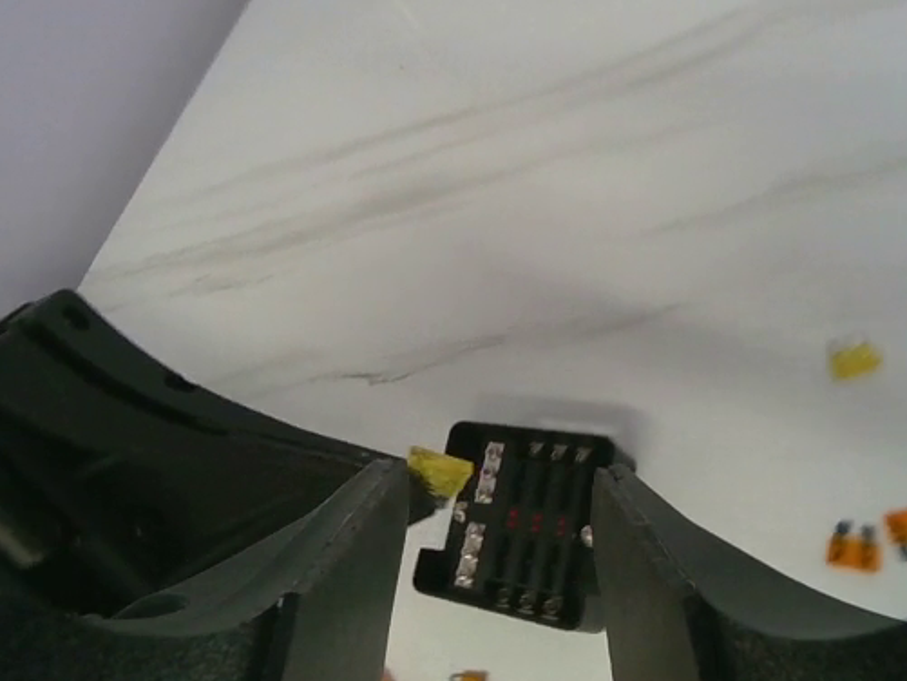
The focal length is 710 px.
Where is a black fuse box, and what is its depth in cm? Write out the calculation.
Location: (516, 555)
Edges: (505, 612), (541, 429)
Size in pixels = sqrt((541 - 505)^2 + (612 - 429)^2) = 187 px
Physical size ≈ 8.5 cm
Distance from the camera = focal length * physical size / size in pixels = 710 * 8.5 / 187 = 32.3 cm
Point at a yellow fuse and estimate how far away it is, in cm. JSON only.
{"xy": [855, 355], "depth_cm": 31.0}
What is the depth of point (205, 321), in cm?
53.4
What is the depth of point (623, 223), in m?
0.390
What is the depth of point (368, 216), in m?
0.490
